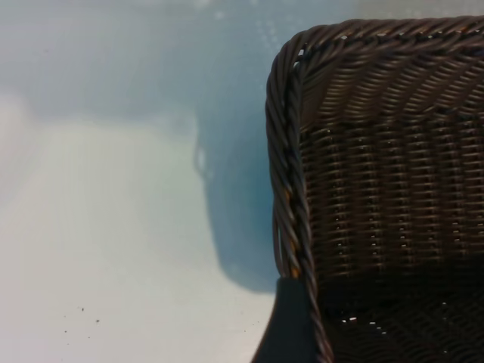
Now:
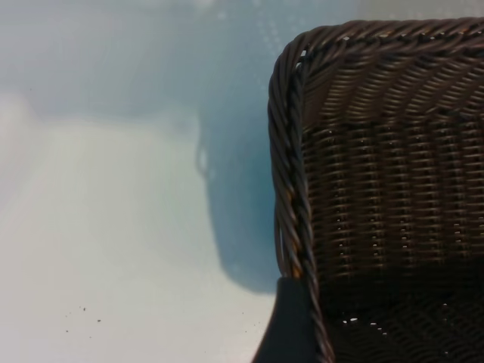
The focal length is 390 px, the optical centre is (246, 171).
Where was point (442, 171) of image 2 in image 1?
[440, 170]
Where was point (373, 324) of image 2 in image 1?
[372, 323]
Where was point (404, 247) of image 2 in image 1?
[403, 246]
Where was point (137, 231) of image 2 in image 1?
[135, 231]
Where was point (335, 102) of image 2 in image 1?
[333, 101]
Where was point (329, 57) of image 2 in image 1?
[327, 56]
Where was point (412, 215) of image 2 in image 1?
[411, 215]
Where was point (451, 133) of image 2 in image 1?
[449, 132]
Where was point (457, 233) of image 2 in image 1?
[456, 232]
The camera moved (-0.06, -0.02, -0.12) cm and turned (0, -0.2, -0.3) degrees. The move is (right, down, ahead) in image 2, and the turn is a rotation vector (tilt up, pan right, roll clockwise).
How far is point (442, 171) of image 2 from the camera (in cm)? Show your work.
Same point in image 1: (440, 170)
Lens distortion: small
Corrected for the turn = (440, 170) rotated by (0, 0.2, 0.3) degrees = (442, 171)
Shift in x = 442 - 442 = 0 px, too small to triangulate
Estimated depth ~ 44.4 cm
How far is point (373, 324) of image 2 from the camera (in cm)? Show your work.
Same point in image 1: (372, 323)
Lens distortion: small
Corrected for the turn = (372, 323) rotated by (0, 0.2, 0.3) degrees = (373, 324)
Shift in x = 373 - 373 = 0 px, too small to triangulate
Estimated depth ~ 39.7 cm
